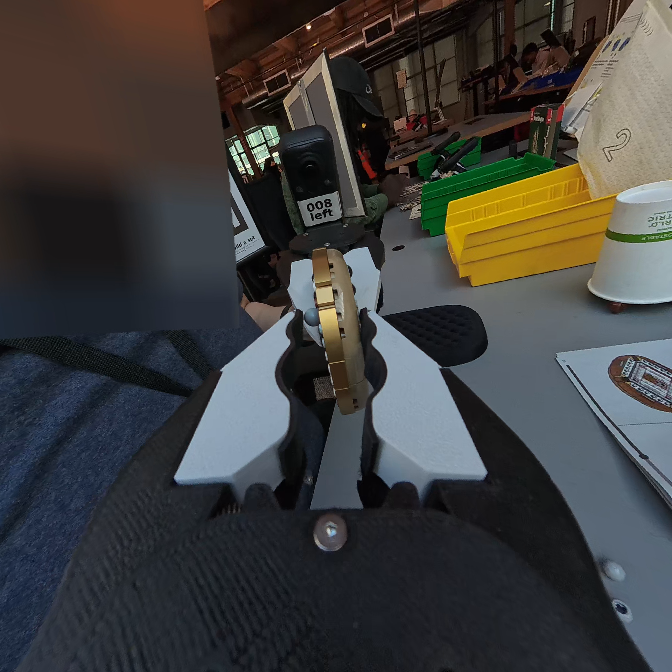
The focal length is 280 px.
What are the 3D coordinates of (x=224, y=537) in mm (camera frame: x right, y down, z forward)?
(-20, 35, 49)

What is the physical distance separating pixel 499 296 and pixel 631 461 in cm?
27.8

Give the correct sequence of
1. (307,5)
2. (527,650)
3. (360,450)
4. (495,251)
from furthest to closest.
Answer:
1. (307,5)
2. (495,251)
3. (360,450)
4. (527,650)

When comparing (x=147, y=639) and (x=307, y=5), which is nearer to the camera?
(x=147, y=639)

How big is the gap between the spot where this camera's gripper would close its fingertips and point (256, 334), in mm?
201

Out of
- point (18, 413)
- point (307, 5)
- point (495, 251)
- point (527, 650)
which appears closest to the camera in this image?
point (527, 650)

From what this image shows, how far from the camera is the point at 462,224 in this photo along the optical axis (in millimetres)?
607

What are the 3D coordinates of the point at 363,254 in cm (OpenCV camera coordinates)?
(2.3, -6.8, 23.3)

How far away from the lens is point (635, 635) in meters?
0.158

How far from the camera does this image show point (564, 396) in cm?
28.1

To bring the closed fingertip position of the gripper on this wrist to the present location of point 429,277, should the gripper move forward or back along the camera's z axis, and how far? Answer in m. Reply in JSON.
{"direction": "forward", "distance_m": 0.431}

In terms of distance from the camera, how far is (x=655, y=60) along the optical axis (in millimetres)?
368

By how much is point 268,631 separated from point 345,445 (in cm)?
29.4

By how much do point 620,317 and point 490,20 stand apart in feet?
23.012

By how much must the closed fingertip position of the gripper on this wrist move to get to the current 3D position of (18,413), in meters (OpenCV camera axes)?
(-0.180, 0.057, 0.008)

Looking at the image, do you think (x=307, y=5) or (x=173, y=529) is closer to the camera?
(x=173, y=529)

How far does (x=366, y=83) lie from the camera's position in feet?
3.476

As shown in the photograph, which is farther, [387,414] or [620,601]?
[620,601]

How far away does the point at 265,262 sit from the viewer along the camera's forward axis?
182.9cm

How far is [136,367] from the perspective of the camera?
8.17 inches

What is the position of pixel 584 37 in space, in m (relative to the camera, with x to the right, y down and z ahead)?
(3.164, -3.801, 3.587)

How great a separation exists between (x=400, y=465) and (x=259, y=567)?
36 millimetres

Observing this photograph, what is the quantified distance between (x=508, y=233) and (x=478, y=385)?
25.0cm

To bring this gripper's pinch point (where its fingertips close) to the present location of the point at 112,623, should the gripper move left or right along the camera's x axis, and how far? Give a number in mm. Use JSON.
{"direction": "left", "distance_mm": 31}

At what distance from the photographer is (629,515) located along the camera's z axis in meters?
0.197

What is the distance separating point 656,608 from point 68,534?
337 millimetres

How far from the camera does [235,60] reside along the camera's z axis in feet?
13.601
